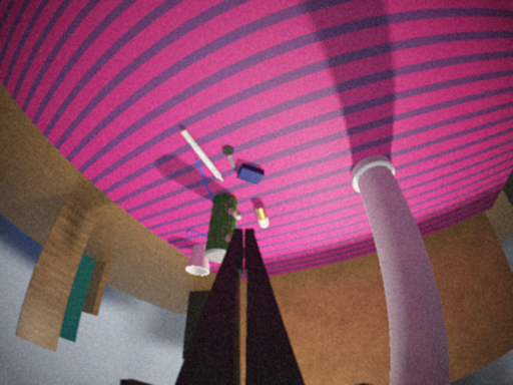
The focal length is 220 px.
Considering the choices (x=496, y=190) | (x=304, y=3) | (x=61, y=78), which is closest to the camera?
(x=304, y=3)

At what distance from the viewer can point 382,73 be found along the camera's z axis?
0.834 feet

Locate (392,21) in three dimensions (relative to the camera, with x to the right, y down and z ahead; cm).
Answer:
(18.1, -22.6, 19.3)

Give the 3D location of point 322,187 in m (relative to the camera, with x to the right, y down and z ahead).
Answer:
(0.135, -0.009, 0.438)

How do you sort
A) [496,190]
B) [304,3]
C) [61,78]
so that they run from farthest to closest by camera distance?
[496,190]
[61,78]
[304,3]

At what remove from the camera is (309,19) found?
21.0cm

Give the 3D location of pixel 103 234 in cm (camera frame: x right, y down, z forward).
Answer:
(-173.8, 48.4, 209.0)

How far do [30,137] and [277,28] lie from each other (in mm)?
1990

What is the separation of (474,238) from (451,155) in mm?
515

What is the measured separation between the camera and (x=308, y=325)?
68.4cm

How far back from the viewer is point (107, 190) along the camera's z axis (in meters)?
0.450

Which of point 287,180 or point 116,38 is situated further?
point 287,180

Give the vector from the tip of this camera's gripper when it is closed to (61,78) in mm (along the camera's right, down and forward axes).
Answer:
(-321, -218, 99)

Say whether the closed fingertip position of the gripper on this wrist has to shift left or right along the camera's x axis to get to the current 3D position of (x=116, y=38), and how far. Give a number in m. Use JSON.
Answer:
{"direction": "left", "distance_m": 0.186}

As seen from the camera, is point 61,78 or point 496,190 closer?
point 61,78

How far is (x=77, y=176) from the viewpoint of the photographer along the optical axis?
1.391 m

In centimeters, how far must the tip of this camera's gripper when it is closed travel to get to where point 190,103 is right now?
24.4

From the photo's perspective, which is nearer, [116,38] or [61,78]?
[116,38]

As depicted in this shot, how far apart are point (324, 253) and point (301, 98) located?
0.512 meters

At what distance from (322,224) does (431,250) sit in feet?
1.669

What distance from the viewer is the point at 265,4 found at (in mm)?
198

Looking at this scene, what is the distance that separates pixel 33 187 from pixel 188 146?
250.0 cm

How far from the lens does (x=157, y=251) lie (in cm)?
227.9

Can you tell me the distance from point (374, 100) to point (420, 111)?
0.316 feet

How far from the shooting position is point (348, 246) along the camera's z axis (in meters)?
0.631

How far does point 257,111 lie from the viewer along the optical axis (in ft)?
1.030
